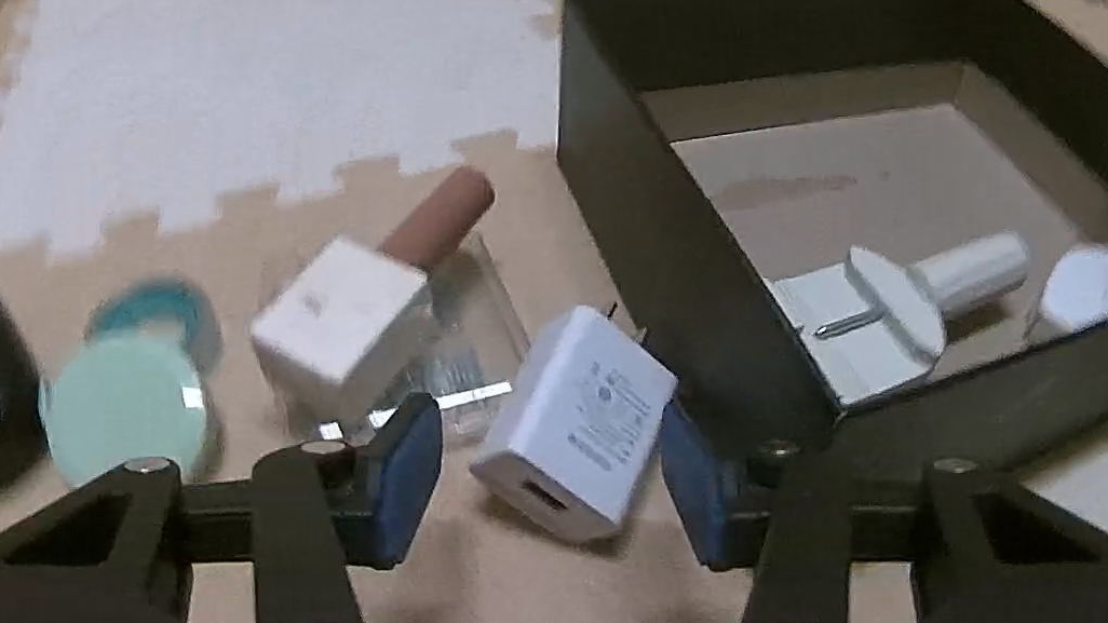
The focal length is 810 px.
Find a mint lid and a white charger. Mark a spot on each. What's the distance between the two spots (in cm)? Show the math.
Mint lid: pixel (127, 409), depth ≈ 18.7 cm
White charger: pixel (573, 425), depth ≈ 17.9 cm
Difference in the image plane ≈ 11.7 cm
Depth difference = 18.7 − 17.9 = 0.8 cm
Distance = √(difference in the image plane² + depth difference²) = √(11.7² + 0.8²) = 11.7 cm
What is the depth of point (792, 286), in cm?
22.8
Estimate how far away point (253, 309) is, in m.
0.242
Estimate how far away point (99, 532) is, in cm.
8.1
